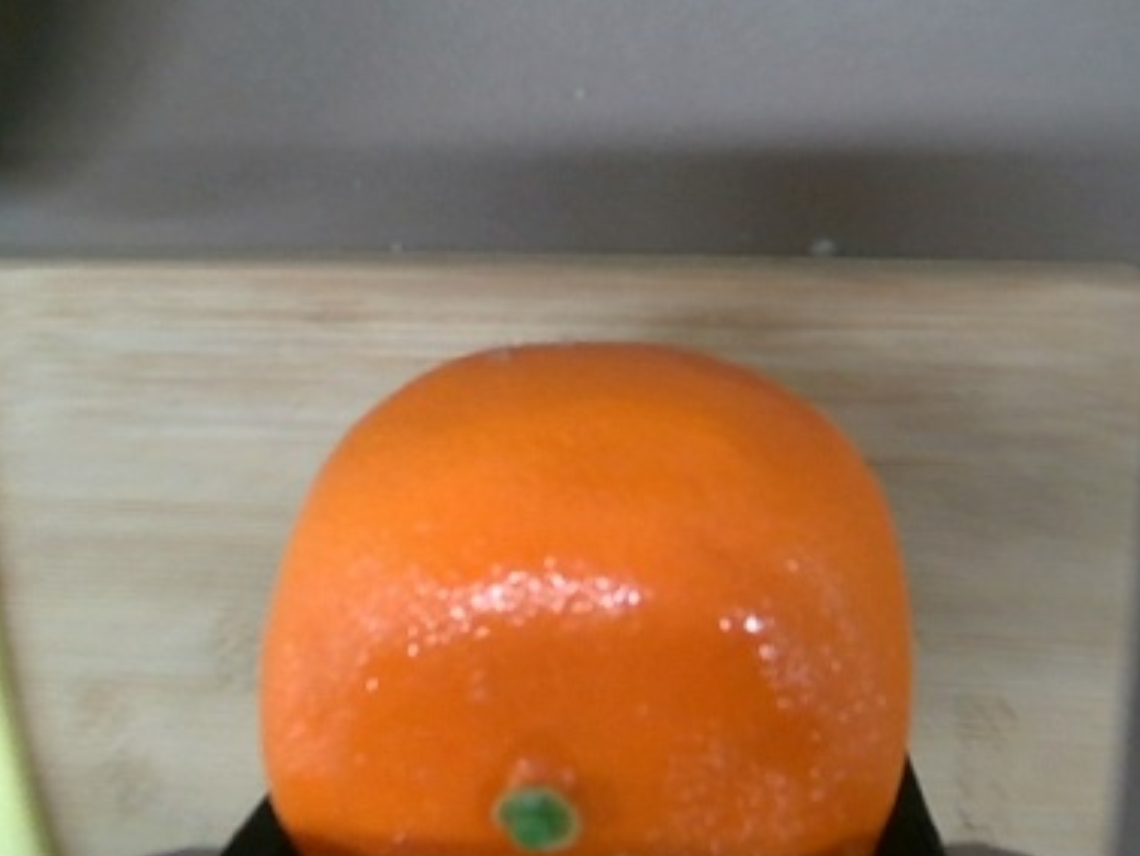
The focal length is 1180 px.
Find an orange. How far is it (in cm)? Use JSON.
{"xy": [585, 697], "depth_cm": 12.0}
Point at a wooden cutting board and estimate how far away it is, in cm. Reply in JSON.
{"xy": [167, 406], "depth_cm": 23.1}
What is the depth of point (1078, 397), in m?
0.210
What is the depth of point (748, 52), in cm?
21.6
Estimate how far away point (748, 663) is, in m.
0.120
